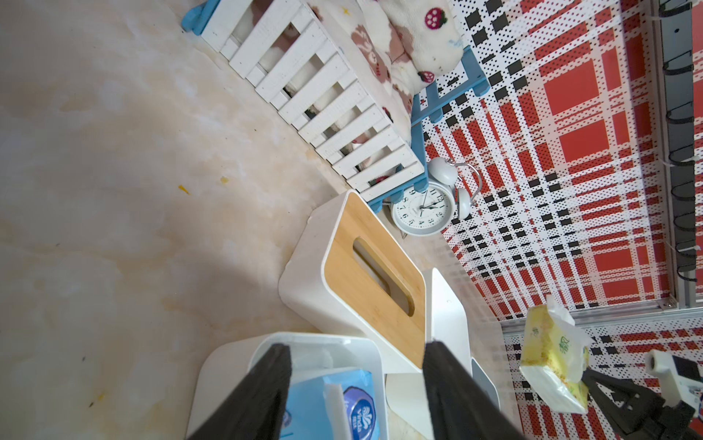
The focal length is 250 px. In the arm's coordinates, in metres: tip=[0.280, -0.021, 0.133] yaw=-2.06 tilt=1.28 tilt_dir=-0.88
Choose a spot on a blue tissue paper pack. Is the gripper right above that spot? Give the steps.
Blue tissue paper pack: pixel (311, 411)
Spot straight below the gripper: (216, 376)
Error right in the image ≈ 0.038 m
Error up in the image ≈ -0.017 m
Image right, in the arm's axes = (cos(yaw), sin(yaw)) = (cos(-2.06), sin(-2.06)) = (-0.470, -0.883)
Image up, in the arm's axes = (-sin(yaw), cos(yaw)) = (0.883, -0.470)
Move = error right × image right + error up × image up = 0.038 × (-0.470, -0.883) + (-0.017) × (0.883, -0.470) = (-0.033, -0.026) m
Goal = tip + move = (0.280, -0.021) + (-0.033, -0.026) = (0.247, -0.047) m
Distance to move = √((-0.033)² + (-0.026)²) = 0.042 m
Lined up (within 0.02 m)? 0.042 ≥ 0.02, so no
